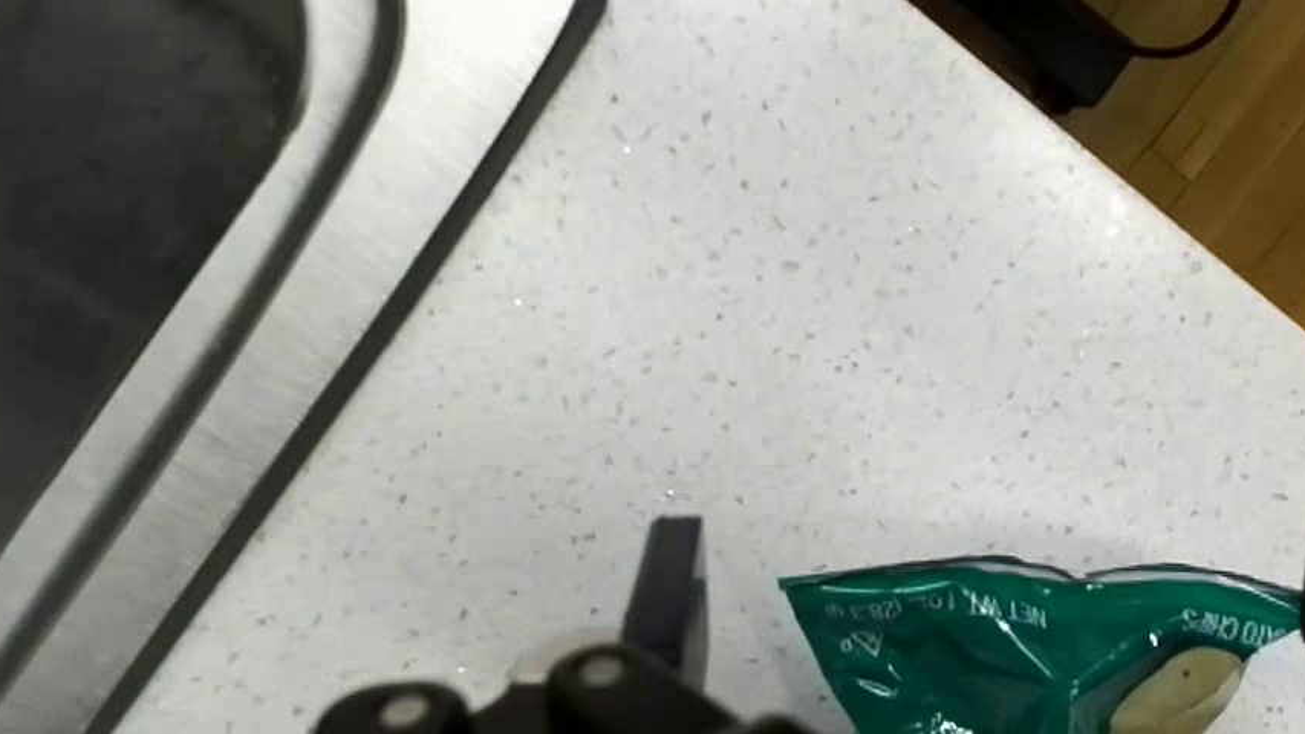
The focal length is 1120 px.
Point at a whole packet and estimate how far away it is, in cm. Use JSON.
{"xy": [1021, 675], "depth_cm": 25.9}
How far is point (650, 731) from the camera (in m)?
0.10
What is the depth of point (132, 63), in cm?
39.7
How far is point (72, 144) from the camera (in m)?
0.40
